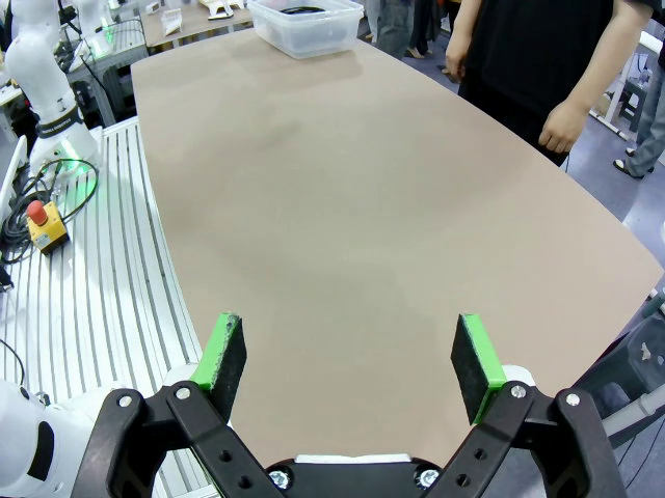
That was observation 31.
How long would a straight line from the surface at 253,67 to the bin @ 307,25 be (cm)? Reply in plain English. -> approx 16.1 centimetres
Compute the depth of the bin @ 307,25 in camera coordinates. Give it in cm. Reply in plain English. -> 71.7 centimetres from the camera.
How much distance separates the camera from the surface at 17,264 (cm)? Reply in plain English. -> Approximately 60.6 centimetres.
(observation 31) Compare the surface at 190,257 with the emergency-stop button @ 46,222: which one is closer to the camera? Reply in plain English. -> Closer: the surface at 190,257
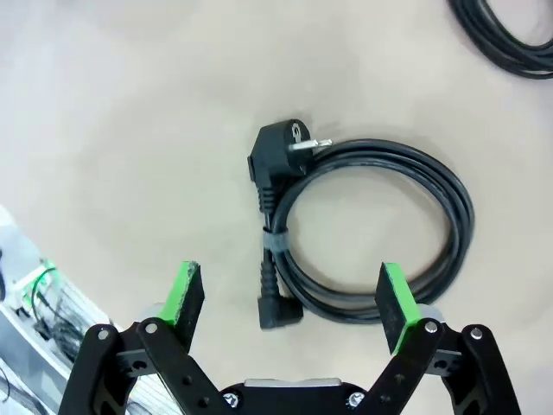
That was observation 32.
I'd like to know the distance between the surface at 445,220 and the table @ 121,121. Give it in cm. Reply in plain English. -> About 26.8 centimetres.
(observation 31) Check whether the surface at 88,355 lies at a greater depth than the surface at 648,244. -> No.
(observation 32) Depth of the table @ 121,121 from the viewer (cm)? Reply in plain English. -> 22.9 centimetres from the camera.
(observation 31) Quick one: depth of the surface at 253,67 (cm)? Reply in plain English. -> Around 78.4 centimetres.
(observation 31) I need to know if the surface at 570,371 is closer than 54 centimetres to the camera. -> Yes.
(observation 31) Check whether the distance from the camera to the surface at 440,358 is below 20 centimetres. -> No.
